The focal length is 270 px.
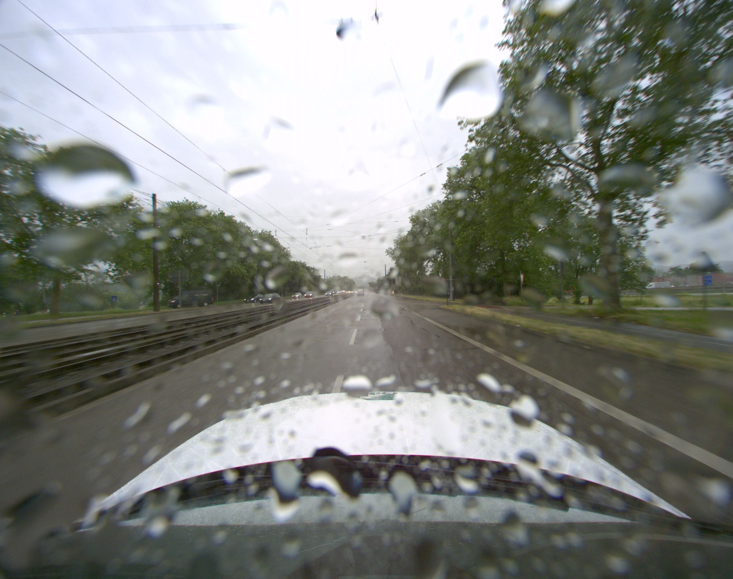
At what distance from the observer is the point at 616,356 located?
5890 millimetres

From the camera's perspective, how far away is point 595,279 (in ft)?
189

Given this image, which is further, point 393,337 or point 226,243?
point 226,243

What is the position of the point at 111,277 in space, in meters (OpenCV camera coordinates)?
(-26.96, -1.09, 28.47)

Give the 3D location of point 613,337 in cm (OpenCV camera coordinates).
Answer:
(616, 125, 699)

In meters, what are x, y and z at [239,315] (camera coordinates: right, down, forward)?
(-9.58, 1.95, 19.92)

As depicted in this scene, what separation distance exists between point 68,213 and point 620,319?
34.0m

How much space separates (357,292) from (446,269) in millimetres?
32854

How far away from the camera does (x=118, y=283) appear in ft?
92.9

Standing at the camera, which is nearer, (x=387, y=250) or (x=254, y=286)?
(x=254, y=286)

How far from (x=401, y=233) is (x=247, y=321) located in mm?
68409

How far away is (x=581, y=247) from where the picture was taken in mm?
16319

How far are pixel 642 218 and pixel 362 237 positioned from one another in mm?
25545

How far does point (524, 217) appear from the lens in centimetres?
1613

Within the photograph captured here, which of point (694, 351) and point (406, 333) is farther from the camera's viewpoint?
point (406, 333)

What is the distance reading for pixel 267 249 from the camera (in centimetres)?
6433

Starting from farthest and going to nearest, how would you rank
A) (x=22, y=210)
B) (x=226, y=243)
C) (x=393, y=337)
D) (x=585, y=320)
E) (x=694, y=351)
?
(x=226, y=243), (x=22, y=210), (x=585, y=320), (x=393, y=337), (x=694, y=351)

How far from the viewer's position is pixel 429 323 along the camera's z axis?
11947mm

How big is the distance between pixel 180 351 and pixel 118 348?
2031mm

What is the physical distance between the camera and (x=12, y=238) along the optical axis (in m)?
19.4

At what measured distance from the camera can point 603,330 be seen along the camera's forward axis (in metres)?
7.99

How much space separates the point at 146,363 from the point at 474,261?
3428cm

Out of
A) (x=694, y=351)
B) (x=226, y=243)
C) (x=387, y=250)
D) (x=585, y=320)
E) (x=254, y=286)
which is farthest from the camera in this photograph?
(x=387, y=250)
